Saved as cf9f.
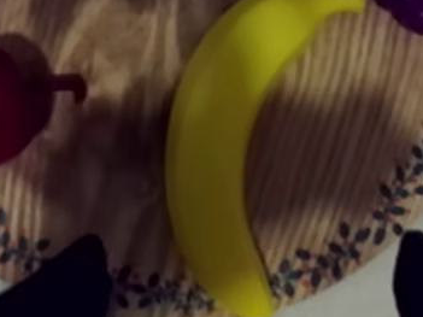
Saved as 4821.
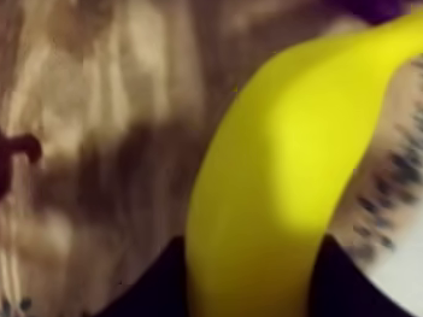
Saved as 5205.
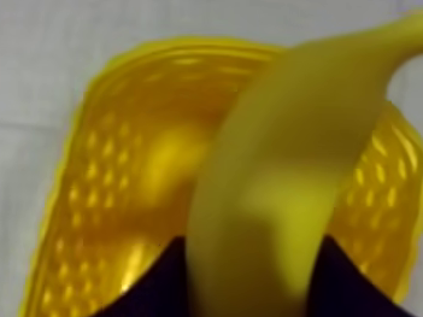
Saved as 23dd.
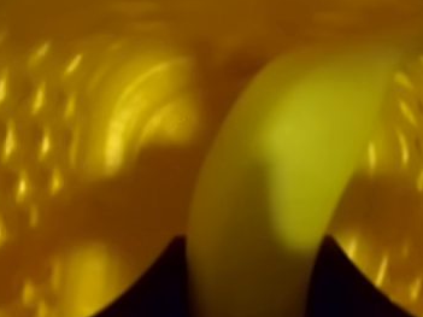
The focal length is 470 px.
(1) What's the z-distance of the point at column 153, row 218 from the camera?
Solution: 19.5 cm
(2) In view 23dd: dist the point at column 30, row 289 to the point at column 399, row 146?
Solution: 15.1 cm
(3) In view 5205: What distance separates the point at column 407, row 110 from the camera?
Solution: 32.8 cm
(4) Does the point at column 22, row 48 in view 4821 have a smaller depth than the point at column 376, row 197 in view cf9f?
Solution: yes
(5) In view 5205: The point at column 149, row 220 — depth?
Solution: 31.3 cm
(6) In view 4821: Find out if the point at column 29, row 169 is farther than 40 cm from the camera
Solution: no
